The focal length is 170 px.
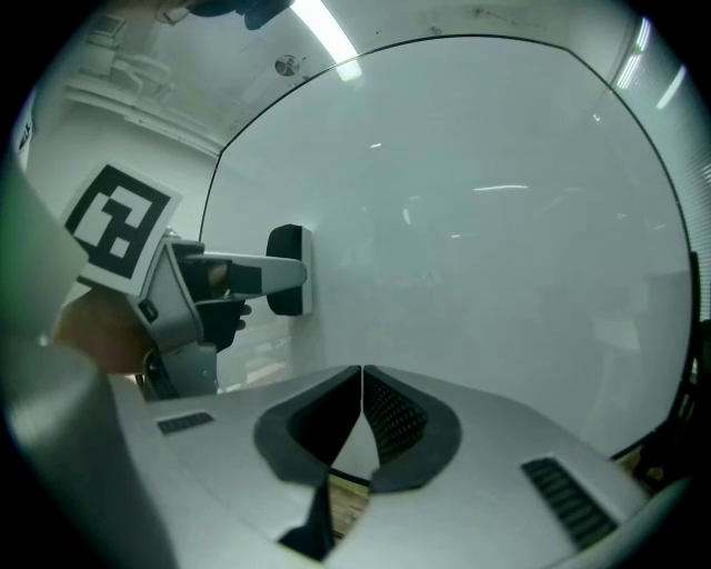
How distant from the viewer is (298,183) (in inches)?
8.99

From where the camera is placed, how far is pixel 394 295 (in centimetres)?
16.4

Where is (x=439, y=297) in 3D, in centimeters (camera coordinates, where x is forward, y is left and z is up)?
(14.6, -7.6, -1.3)

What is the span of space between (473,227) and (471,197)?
0.032 meters

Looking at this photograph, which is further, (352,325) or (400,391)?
(352,325)

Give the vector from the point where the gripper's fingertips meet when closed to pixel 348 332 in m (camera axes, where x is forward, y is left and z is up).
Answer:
(0.077, 0.004, -0.003)

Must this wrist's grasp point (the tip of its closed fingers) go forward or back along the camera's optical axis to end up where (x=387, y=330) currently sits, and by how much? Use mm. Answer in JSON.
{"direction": "forward", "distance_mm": 59}

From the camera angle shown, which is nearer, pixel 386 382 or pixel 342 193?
pixel 386 382

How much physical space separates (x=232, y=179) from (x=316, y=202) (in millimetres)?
339

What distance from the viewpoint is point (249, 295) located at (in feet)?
0.375

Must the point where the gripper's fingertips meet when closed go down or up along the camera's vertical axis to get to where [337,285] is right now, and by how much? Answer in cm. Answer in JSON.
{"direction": "up", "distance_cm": 5.1}

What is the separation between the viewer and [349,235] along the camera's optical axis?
0.616ft

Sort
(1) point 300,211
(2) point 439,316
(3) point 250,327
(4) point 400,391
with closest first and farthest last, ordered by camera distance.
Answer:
(4) point 400,391 → (2) point 439,316 → (1) point 300,211 → (3) point 250,327

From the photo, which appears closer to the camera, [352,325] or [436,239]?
[436,239]

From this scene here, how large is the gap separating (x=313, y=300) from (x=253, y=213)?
0.714 ft

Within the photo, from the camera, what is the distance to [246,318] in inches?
10.56

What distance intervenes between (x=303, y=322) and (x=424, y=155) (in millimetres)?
251

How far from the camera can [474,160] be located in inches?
5.20

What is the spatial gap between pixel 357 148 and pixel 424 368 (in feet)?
0.906

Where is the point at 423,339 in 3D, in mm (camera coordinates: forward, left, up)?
(150, -63, -54)

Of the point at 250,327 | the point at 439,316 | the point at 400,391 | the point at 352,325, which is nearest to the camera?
the point at 400,391

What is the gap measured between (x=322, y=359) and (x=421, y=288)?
0.144 meters

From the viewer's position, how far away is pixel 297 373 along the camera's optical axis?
21.4 centimetres

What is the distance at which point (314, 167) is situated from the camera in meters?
0.217

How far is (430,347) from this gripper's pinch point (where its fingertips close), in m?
0.087

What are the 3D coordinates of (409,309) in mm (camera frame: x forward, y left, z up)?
(157, -50, -26)

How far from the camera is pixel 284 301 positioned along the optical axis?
181 mm
